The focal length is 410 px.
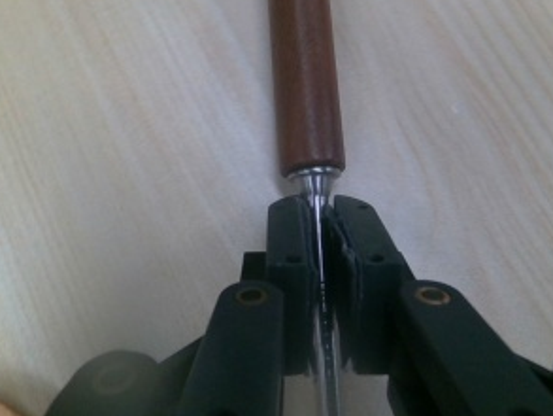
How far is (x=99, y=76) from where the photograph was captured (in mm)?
123

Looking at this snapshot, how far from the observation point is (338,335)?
0.084 m

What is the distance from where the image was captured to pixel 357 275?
0.073m

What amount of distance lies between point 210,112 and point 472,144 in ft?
0.255

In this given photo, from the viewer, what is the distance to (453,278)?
11.2 cm

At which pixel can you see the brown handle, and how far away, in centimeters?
(304,76), 9.3 centimeters

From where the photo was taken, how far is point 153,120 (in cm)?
12.0

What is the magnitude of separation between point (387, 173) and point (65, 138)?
94 mm

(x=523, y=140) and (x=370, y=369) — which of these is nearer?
(x=370, y=369)

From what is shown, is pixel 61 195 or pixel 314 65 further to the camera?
pixel 61 195

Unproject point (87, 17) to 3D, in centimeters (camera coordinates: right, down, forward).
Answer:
(-5.8, -5.9, 12.7)

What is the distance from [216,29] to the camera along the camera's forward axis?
4.96 inches

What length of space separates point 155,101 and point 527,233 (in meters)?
0.114

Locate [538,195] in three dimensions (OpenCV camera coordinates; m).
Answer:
(0.076, -0.004, 0.117)

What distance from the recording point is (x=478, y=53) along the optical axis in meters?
0.125

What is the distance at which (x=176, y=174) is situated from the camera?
11.7cm

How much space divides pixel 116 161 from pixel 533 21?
13.5 cm
